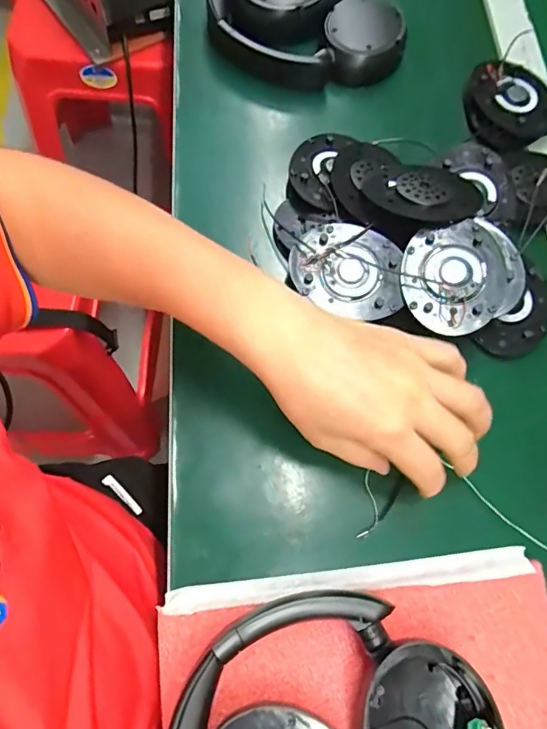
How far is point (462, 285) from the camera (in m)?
0.329
